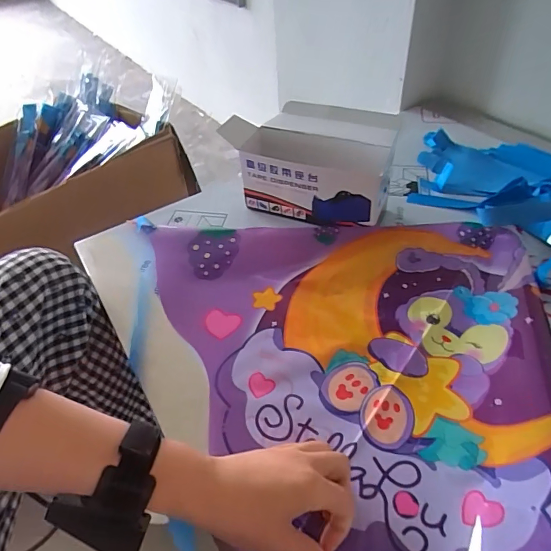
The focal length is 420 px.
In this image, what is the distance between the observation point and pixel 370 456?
39.3 cm

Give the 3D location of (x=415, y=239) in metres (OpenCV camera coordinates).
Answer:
(0.196, -0.051, 0.587)

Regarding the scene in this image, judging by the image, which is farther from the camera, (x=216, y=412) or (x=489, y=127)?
(x=489, y=127)

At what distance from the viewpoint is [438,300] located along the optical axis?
1.691 feet

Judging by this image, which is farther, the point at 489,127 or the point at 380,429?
the point at 489,127

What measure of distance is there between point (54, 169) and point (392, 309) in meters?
1.045

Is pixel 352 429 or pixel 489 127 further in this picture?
pixel 489 127

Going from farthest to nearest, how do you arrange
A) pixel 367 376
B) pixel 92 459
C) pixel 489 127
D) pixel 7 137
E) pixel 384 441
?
pixel 7 137 → pixel 489 127 → pixel 367 376 → pixel 384 441 → pixel 92 459

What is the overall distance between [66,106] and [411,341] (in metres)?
1.193

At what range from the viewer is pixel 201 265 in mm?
581

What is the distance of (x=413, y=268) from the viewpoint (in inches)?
22.13

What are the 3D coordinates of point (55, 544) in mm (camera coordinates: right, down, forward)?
(-398, 486, 766)

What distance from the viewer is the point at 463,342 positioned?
0.473 meters

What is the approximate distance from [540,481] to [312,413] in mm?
196

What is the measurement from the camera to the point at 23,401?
0.266 meters

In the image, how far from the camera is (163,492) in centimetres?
28.9

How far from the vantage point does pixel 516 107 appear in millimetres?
1452

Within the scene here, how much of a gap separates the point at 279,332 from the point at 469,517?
25.4 cm

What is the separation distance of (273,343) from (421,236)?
0.265 m

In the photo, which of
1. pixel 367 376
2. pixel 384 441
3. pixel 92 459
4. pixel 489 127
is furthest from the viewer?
pixel 489 127

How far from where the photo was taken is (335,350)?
0.477 meters

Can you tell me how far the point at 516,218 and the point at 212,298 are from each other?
433mm

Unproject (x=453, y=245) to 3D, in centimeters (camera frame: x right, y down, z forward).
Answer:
(24.8, -4.2, 58.3)
